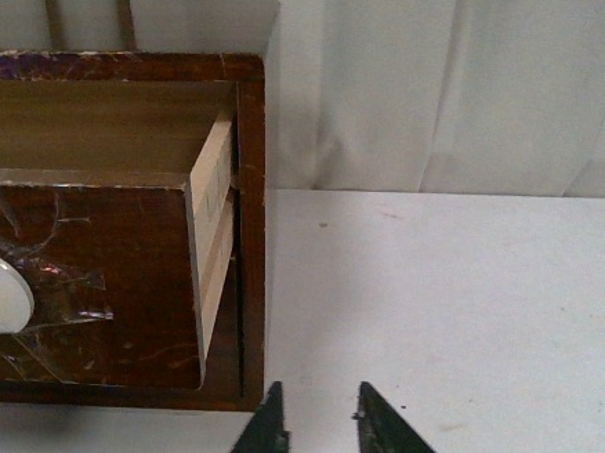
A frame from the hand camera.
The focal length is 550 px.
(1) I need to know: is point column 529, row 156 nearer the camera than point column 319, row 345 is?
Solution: Nope.
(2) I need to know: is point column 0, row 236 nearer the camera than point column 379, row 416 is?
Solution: Nope.
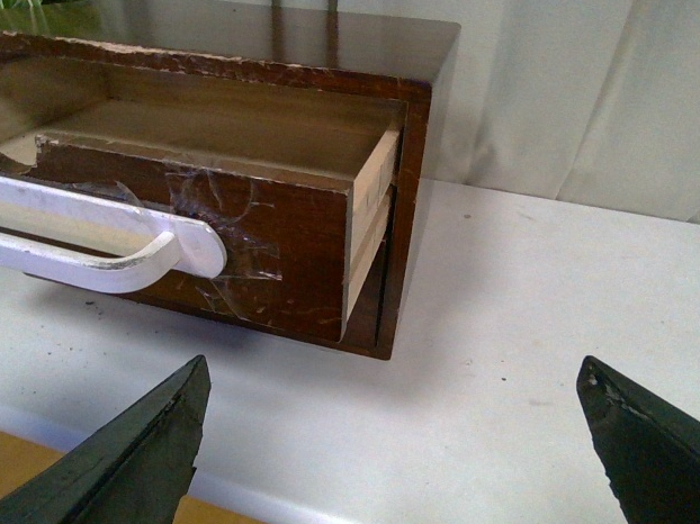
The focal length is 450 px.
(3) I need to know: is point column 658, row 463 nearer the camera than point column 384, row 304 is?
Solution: Yep.
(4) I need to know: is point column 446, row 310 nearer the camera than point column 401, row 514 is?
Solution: Nope.
